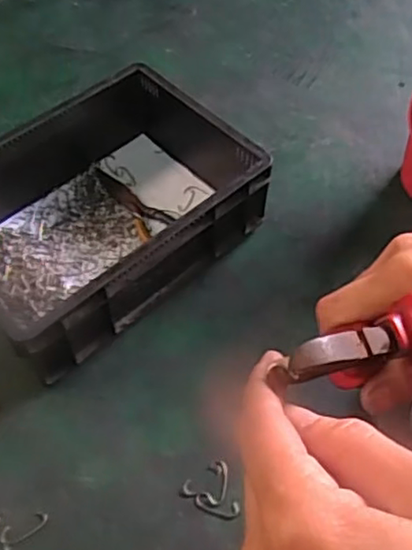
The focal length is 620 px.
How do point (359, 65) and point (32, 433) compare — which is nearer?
point (32, 433)

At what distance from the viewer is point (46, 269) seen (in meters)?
0.733

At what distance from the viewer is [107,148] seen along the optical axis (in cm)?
84.6

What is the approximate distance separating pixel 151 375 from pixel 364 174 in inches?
15.43

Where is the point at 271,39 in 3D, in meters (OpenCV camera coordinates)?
(0.106, -0.385, 0.978)

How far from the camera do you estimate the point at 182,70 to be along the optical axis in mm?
938

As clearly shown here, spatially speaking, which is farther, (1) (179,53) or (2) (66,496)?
(1) (179,53)

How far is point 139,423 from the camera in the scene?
0.641m

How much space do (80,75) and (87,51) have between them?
52 millimetres

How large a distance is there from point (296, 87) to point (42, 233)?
1.450 ft

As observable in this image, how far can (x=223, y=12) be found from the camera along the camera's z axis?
102.8 centimetres

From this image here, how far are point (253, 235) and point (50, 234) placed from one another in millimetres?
251

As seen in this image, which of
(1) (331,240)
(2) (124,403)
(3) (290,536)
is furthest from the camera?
(1) (331,240)

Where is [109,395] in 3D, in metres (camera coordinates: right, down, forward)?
(-0.098, 0.121, 0.652)

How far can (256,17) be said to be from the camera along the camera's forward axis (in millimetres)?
1024

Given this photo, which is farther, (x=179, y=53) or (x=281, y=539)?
(x=179, y=53)

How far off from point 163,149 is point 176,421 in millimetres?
381

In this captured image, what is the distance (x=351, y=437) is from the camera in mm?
189

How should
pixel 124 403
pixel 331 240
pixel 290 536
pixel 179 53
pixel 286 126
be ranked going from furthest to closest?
pixel 179 53 → pixel 286 126 → pixel 331 240 → pixel 124 403 → pixel 290 536

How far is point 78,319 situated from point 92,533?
0.192 meters

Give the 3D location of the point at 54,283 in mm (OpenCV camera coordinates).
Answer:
(-174, 8, 722)

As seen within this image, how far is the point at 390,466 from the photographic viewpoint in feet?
0.578

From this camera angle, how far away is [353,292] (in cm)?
27.9
